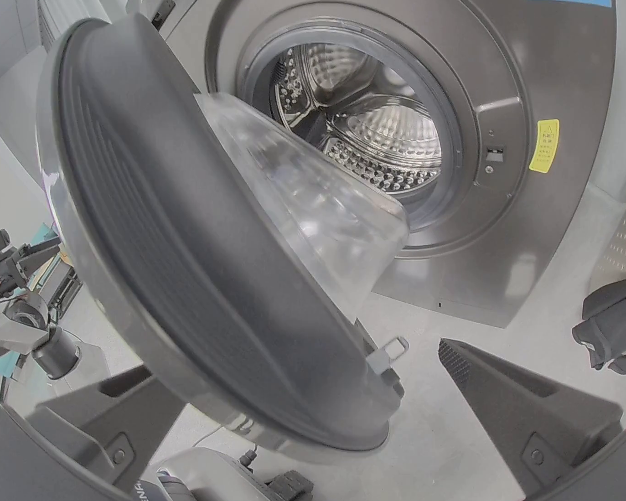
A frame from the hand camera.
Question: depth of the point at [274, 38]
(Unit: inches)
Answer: It's roughly 7.6 inches from the lens.

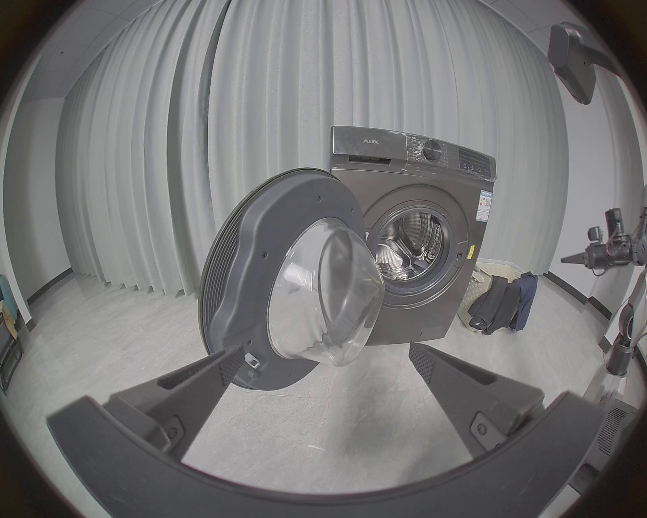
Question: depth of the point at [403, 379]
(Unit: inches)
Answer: It's roughly 22.5 inches from the lens.

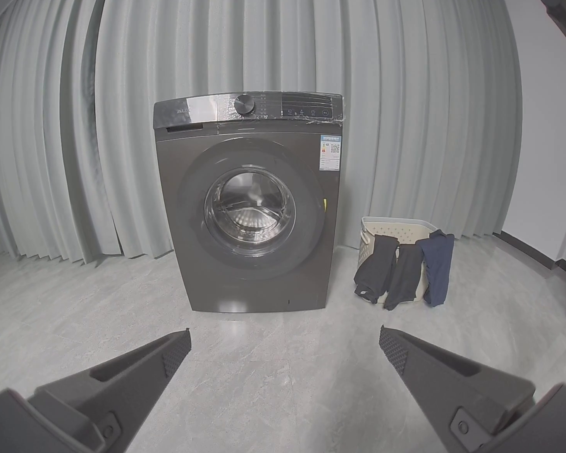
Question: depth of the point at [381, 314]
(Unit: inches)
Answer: It's roughly 31.7 inches from the lens.

